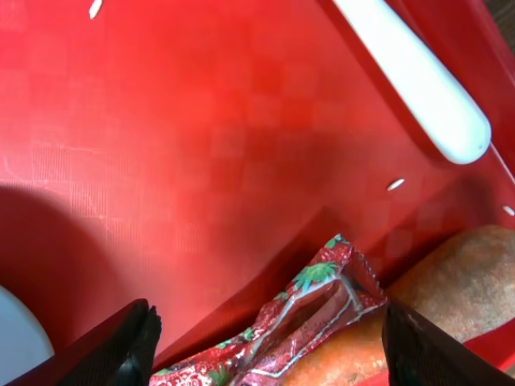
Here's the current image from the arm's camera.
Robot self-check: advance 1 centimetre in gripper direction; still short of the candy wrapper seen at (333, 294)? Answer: yes
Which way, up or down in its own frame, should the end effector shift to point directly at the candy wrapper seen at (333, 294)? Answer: down
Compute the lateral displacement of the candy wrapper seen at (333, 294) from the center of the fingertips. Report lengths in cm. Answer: 2.5 centimetres to the right
